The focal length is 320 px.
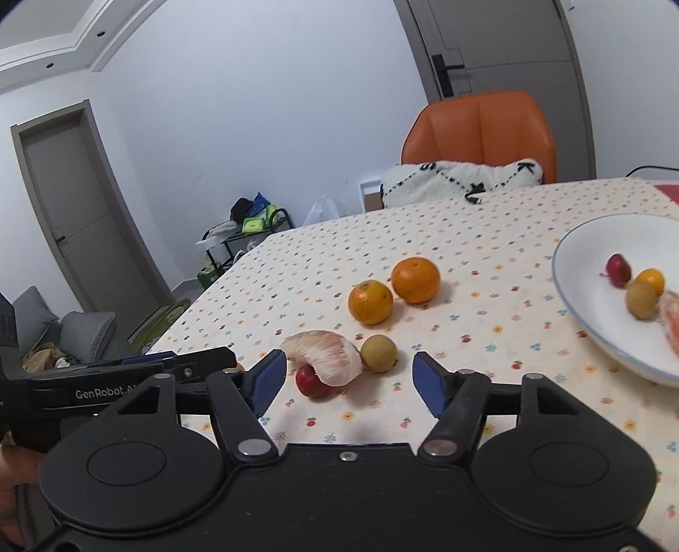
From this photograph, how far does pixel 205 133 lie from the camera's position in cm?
185.0

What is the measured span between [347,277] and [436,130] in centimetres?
74.0

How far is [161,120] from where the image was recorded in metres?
1.860

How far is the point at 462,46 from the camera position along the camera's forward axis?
3.949 feet

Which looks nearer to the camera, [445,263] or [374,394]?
[374,394]

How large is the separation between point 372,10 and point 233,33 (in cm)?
87.1

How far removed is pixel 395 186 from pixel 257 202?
1.287 metres

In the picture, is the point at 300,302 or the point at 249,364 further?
the point at 300,302

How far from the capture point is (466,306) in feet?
0.839

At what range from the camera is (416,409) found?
186mm

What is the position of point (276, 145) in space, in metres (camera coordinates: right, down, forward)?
(-0.445, -0.829, 1.792)

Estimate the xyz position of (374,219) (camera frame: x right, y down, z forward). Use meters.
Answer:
(0.042, -0.100, 0.514)

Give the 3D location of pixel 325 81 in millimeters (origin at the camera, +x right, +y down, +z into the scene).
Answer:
(-129, -1106, 1507)

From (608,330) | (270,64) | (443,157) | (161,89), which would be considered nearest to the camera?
(608,330)

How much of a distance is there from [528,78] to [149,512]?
184.4 centimetres

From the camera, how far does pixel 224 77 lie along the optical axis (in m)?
1.602

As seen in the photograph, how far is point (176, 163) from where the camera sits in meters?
2.036

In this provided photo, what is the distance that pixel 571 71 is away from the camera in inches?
41.91

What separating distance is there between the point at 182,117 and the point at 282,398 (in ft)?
7.602

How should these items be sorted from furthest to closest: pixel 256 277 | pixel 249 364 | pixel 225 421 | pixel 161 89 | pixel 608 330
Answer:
pixel 161 89 > pixel 256 277 > pixel 249 364 > pixel 608 330 > pixel 225 421

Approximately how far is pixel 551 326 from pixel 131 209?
297.5 cm

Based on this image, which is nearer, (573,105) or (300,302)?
(300,302)

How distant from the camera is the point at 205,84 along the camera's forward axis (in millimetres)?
1653
